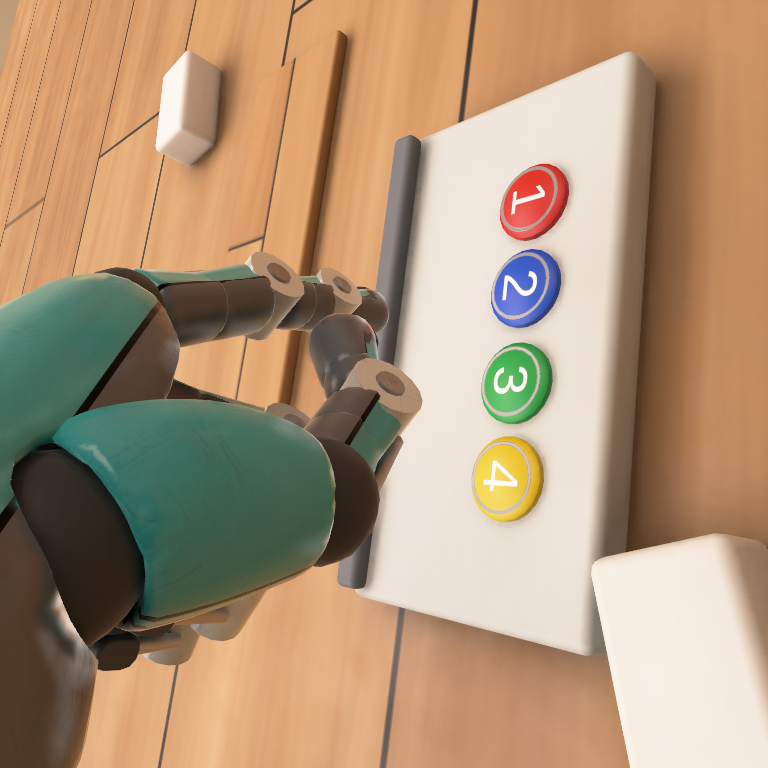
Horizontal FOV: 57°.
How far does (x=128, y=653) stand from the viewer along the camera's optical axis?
88 mm

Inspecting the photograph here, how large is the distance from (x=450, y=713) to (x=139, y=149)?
39.7 centimetres

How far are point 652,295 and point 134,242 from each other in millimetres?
337

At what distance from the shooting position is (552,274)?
0.545 ft

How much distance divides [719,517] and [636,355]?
3.9 centimetres

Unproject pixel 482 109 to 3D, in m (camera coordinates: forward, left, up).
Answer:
(0.221, -0.031, 0.086)

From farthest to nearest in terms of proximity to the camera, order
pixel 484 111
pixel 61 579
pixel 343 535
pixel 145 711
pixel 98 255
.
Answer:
pixel 98 255 > pixel 145 711 > pixel 484 111 > pixel 343 535 > pixel 61 579

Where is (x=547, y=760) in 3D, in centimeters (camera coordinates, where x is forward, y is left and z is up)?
(15.7, -3.7, -8.4)

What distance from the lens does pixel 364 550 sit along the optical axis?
19.2 cm

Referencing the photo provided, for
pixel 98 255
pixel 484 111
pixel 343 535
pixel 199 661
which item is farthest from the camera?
pixel 98 255

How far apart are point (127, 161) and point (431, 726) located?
407 millimetres

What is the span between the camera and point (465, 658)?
17.9 cm

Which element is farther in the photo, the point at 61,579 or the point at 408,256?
the point at 408,256

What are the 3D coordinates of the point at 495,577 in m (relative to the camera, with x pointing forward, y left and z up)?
(0.161, -0.026, -0.044)

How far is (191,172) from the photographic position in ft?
1.24

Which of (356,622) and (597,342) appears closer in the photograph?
(597,342)

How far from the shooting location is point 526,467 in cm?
15.9

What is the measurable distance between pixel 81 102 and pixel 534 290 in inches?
21.38

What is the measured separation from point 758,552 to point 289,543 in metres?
0.10

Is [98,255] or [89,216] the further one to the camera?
[89,216]

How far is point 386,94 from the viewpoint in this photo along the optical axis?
0.26 meters

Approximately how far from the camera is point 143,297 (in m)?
0.08

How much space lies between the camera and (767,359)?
142 millimetres
